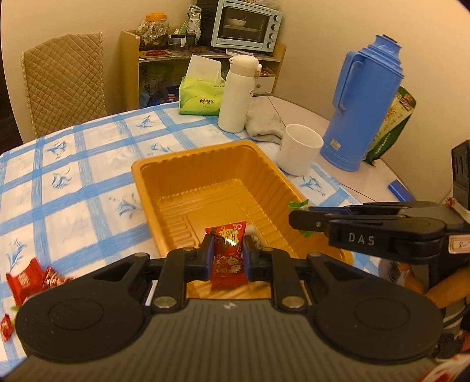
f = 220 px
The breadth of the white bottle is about 0.07 meters.
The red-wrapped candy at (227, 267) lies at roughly 0.15 meters from the camera.
